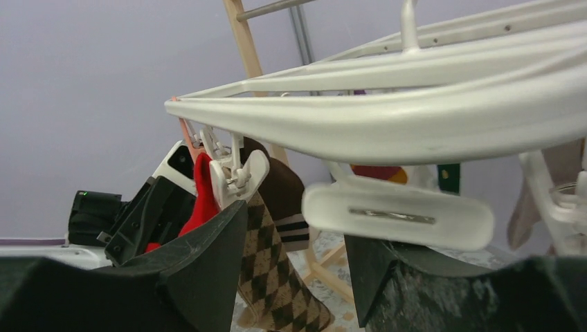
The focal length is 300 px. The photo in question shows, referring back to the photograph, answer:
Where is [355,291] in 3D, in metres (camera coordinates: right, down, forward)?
(0.024, 0.049, 0.120)

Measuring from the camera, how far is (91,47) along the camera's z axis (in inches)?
24.35

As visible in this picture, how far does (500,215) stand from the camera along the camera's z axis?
0.600m

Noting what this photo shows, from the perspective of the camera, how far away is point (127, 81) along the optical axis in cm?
66.9

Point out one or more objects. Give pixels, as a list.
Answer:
- white hanger (415, 117)
- white clip (239, 176)

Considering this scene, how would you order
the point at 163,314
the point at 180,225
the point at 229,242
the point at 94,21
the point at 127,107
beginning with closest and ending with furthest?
the point at 163,314, the point at 229,242, the point at 180,225, the point at 94,21, the point at 127,107

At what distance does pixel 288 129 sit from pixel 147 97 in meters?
0.712

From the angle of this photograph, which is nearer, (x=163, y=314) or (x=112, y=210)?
(x=163, y=314)

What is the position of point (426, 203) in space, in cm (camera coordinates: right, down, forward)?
(3.8, 1.0, 8.8)

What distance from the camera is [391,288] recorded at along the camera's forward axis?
0.249ft

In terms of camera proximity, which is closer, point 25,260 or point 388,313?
point 25,260

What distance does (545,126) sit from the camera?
0.221 feet

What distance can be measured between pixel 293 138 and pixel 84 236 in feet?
1.354

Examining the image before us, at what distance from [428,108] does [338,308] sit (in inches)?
24.45

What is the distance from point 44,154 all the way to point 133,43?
0.304m

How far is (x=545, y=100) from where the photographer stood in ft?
0.218

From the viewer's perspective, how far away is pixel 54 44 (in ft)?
1.927

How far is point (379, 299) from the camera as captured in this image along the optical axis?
86 mm
